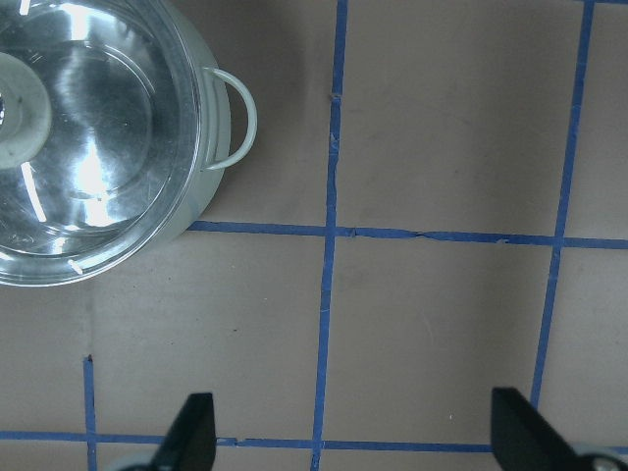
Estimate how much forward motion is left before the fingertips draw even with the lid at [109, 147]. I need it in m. ~0.237 m.
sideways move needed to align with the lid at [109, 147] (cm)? 18.7 cm left.
